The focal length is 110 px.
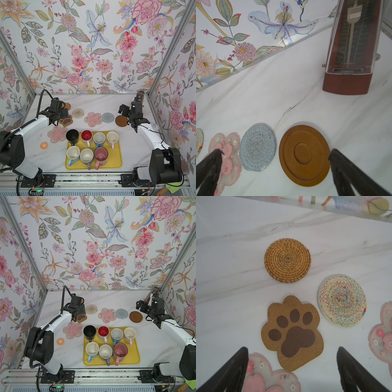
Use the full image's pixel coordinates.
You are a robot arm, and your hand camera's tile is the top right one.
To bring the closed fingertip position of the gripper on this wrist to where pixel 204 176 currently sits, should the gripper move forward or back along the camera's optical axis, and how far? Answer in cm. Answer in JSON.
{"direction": "back", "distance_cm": 2.9}

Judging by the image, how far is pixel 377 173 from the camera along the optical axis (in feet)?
0.72

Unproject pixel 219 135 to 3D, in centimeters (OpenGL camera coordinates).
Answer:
(-23.9, -11.4, -32.0)

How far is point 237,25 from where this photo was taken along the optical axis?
0.33 m

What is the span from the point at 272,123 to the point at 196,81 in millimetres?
457

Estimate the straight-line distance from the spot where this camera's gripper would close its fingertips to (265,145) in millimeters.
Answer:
198

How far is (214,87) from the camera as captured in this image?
425mm

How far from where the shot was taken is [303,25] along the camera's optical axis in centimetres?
40.5

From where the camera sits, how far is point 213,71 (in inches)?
17.16

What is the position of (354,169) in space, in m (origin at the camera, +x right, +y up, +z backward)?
(0.037, -0.041, -0.078)

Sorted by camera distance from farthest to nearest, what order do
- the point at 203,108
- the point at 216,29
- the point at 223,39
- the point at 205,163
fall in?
the point at 203,108, the point at 223,39, the point at 216,29, the point at 205,163

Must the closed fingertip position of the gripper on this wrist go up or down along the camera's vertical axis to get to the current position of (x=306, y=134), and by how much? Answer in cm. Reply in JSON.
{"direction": "down", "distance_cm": 3.0}

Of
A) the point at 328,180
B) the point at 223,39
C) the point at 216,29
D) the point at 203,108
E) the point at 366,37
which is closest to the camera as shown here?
the point at 366,37

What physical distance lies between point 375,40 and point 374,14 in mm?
37

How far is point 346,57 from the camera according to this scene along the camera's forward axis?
21.7cm

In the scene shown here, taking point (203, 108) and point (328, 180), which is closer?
point (328, 180)

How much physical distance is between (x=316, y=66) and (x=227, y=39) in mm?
324

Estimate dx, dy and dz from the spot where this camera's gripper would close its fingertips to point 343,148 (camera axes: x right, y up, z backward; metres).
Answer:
(0.114, -0.047, -0.150)

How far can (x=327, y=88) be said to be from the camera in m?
0.28

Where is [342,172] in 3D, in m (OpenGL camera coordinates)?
(0.033, -0.049, -0.088)

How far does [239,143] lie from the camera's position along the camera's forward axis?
295 mm

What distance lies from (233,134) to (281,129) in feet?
0.50

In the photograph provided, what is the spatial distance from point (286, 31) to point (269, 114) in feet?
0.98

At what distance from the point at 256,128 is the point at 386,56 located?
36.4cm

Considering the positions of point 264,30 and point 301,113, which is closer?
point 301,113

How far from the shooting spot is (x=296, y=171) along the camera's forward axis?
236 millimetres
